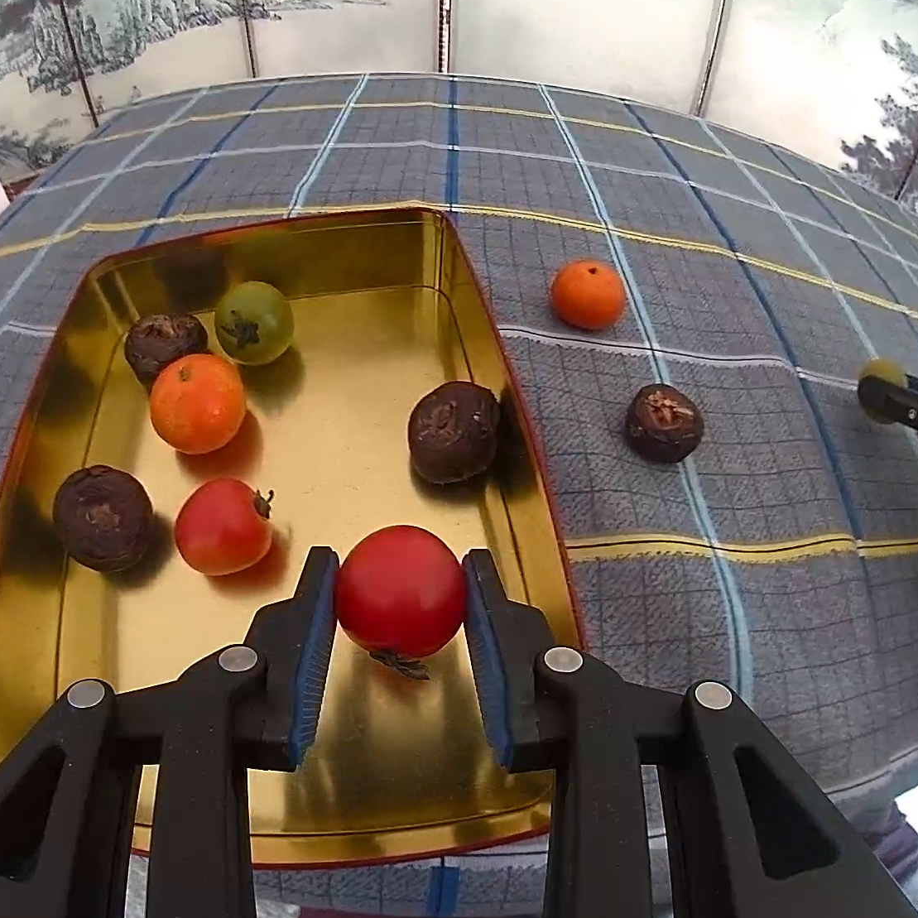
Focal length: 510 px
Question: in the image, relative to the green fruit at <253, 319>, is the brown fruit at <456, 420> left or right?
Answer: Right.

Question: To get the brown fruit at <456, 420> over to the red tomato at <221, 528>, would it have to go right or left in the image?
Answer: Left.

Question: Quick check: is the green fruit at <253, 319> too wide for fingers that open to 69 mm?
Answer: Nope.

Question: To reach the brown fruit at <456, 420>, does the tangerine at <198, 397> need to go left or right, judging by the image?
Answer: Right.

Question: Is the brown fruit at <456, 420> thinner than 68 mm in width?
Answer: Yep.

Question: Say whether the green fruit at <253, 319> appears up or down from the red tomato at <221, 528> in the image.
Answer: Up.

